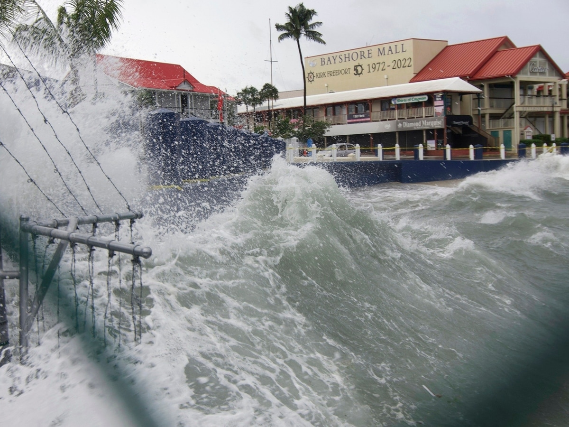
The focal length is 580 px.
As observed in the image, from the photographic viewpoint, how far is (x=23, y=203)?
500cm

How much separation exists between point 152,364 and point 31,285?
914mm

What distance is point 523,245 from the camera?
8733mm

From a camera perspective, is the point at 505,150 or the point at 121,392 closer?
the point at 121,392

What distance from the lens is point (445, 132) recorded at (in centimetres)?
2922

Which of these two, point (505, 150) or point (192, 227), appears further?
point (505, 150)

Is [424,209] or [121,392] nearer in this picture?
[121,392]

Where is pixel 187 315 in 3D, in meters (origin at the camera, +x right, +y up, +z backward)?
(-0.67, -0.70, -3.96)

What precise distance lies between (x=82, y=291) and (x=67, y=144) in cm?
309

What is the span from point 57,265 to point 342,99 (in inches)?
1254

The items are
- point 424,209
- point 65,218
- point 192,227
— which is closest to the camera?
point 65,218

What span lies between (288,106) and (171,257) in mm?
31327

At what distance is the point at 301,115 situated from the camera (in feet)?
112

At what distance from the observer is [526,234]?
9.43 metres

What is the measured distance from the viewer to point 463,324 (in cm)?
508

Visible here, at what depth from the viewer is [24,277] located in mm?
3072

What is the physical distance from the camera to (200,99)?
2013 centimetres

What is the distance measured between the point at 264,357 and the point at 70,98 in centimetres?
645

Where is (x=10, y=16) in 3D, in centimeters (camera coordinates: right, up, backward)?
(-504, 361, -1042)

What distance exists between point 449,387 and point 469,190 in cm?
1197

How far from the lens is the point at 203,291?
4.42 meters

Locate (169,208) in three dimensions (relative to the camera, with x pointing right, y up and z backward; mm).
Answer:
(-1680, 66, -8338)

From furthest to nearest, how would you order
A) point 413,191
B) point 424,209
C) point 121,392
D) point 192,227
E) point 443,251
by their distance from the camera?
point 413,191, point 424,209, point 443,251, point 192,227, point 121,392
